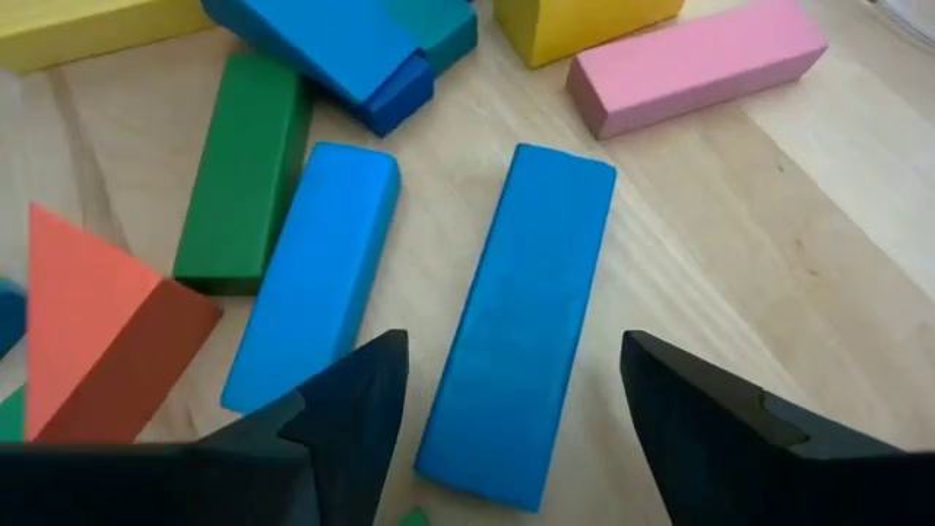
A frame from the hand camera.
To pan the camera from the yellow block at column 56, row 31 toward the long blue block at column 488, row 439, which way should it turn, left or right?
=> Right
If this photo were flipped vertically, would the yellow block at column 56, row 31 appear on the left or right side of the gripper?
=> Left
